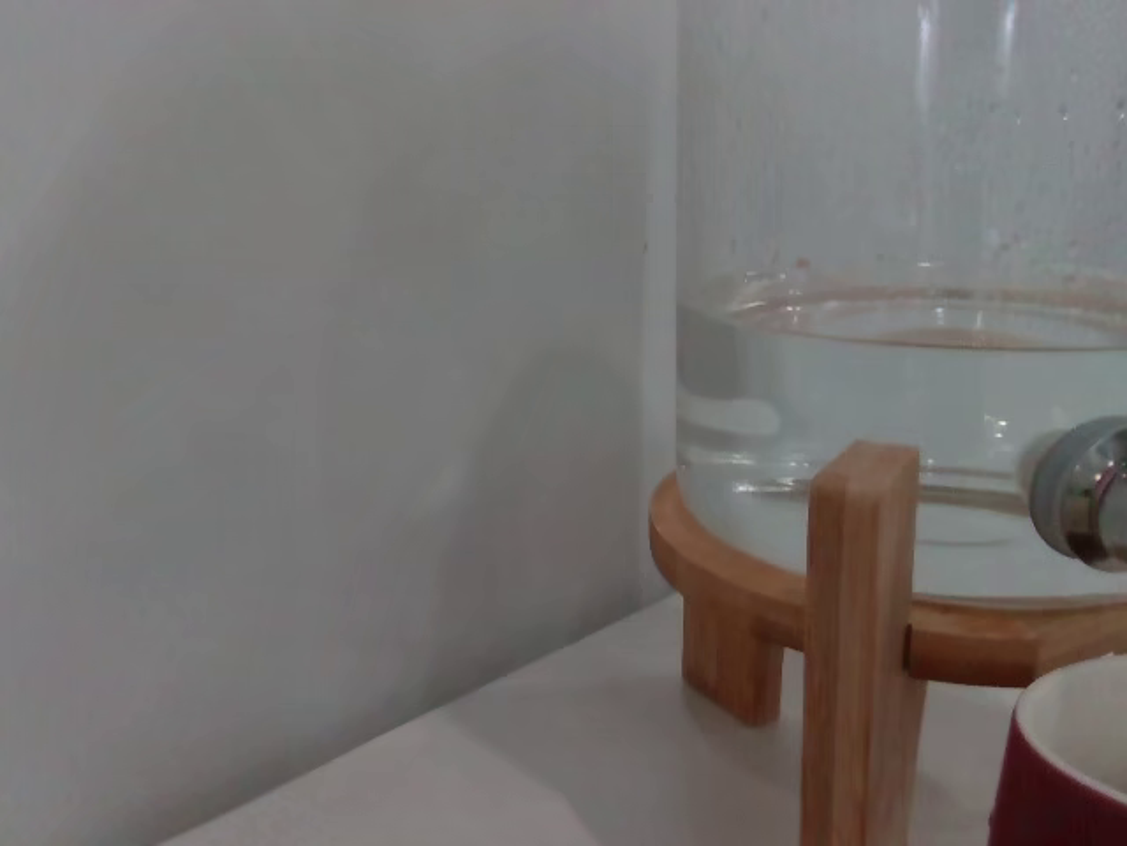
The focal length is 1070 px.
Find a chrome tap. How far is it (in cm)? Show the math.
Location: (1092, 496)
Opposite edges: (1075, 427), (1075, 557)
Size in pixels = 557 - 427 = 130 px
Physical size ≈ 2.7 cm
Depth = focal length × physical size / size in pixels = 1070 × 2.7 / 130 = 22.2 cm
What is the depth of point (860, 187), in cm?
25.8
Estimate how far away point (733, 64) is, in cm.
26.9
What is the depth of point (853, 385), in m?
0.243
